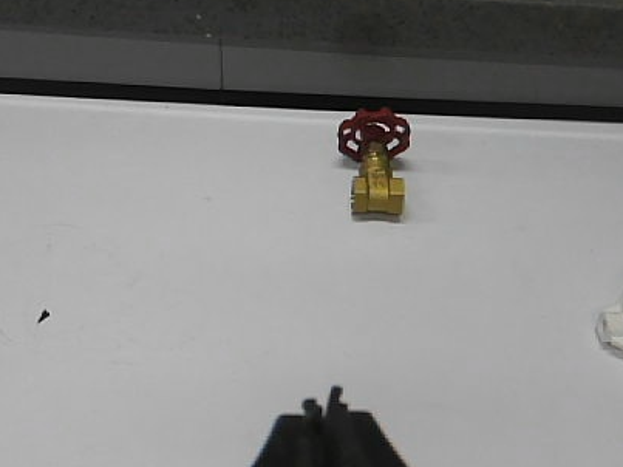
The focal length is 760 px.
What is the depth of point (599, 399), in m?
0.41
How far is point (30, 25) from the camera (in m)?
0.56
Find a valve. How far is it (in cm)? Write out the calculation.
Position in the image: (371, 136)
Edges: (374, 112), (374, 214)
Span in pixels = 214 - 112 = 102 px
Physical span ≈ 7.3 cm
Depth = focal length · physical span / span in pixels = 760 · 7.3 / 102 = 54.4 cm
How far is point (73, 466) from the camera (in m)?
0.37
